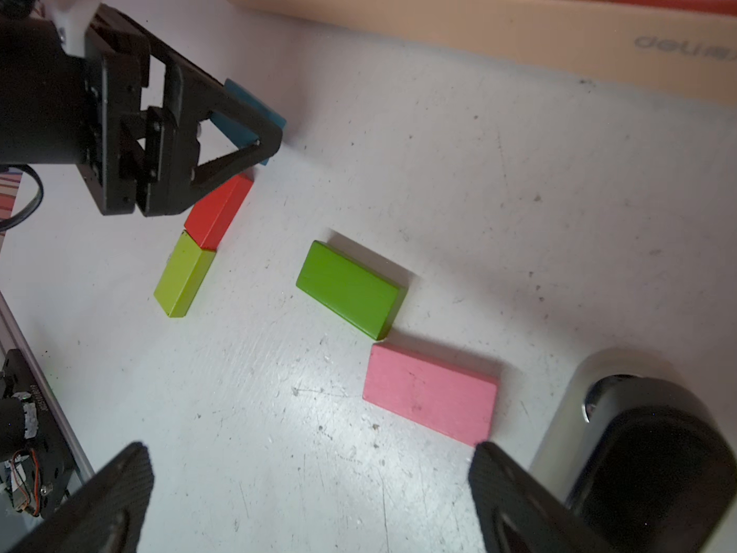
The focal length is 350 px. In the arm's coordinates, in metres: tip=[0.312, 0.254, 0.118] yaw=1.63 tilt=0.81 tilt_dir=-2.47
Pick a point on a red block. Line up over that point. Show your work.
Red block: at (214, 212)
Spot straight below the gripper: (416, 402)
Gap right in the picture ≈ -0.145 m
Gap up in the picture ≈ 0.112 m
Picture right, in the arm's axes = (cos(yaw), sin(yaw)) = (cos(1.63), sin(1.63)) = (-0.059, 0.998)
Picture up, in the arm's axes = (-sin(yaw), cos(yaw)) = (-0.998, -0.059)
Move = gap right × picture right + gap up × picture up = -0.145 × (-0.059, 0.998) + 0.112 × (-0.998, -0.059) = (-0.103, -0.151) m
New position = tip + move = (0.312, 0.254) + (-0.103, -0.151) = (0.209, 0.103) m
Distance to move = √((-0.103)² + (-0.151)²) = 0.183 m
Lined up before moving (within 0.02 m)? 0.183 ≥ 0.02, so no
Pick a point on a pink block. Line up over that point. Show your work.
Pink block: at (441, 395)
Spot straight below the gripper: (416, 402)
Gap right in the picture ≈ 0.012 m
Gap up in the picture ≈ 0.004 m
Picture right, in the arm's axes = (cos(yaw), sin(yaw)) = (cos(1.63), sin(1.63)) = (-0.059, 0.998)
Picture up, in the arm's axes = (-sin(yaw), cos(yaw)) = (-0.998, -0.059)
Move = gap right × picture right + gap up × picture up = 0.012 × (-0.059, 0.998) + 0.004 × (-0.998, -0.059) = (-0.005, 0.012) m
New position = tip + move = (0.312, 0.254) + (-0.005, 0.012) = (0.307, 0.266) m
Distance to move = √((-0.005)² + 0.012²) = 0.013 m
Lined up before moving (within 0.02 m)? 0.013 < 0.02, so yes
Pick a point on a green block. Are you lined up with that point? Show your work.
Green block: at (343, 286)
Spot straight below the gripper: (416, 402)
Gap right in the picture ≈ -0.038 m
Gap up in the picture ≈ 0.055 m
Picture right, in the arm's axes = (cos(yaw), sin(yaw)) = (cos(1.63), sin(1.63)) = (-0.059, 0.998)
Picture up, in the arm's axes = (-sin(yaw), cos(yaw)) = (-0.998, -0.059)
Move = gap right × picture right + gap up × picture up = -0.038 × (-0.059, 0.998) + 0.055 × (-0.998, -0.059) = (-0.053, -0.041) m
New position = tip + move = (0.312, 0.254) + (-0.053, -0.041) = (0.259, 0.213) m
Distance to move = √((-0.053)² + (-0.041)²) = 0.067 m
Lined up (within 0.02 m)? 0.067 ≥ 0.02, so no
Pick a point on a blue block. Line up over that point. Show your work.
Blue block: at (242, 137)
Spot straight below the gripper: (416, 402)
Gap right in the picture ≈ -0.090 m
Gap up in the picture ≈ 0.139 m
Picture right, in the arm's axes = (cos(yaw), sin(yaw)) = (cos(1.63), sin(1.63)) = (-0.059, 0.998)
Picture up, in the arm's axes = (-sin(yaw), cos(yaw)) = (-0.998, -0.059)
Move = gap right × picture right + gap up × picture up = -0.090 × (-0.059, 0.998) + 0.139 × (-0.998, -0.059) = (-0.133, -0.098) m
New position = tip + move = (0.312, 0.254) + (-0.133, -0.098) = (0.179, 0.156) m
Distance to move = √((-0.133)² + (-0.098)²) = 0.165 m
Lined up before moving (within 0.02 m)? 0.165 ≥ 0.02, so no
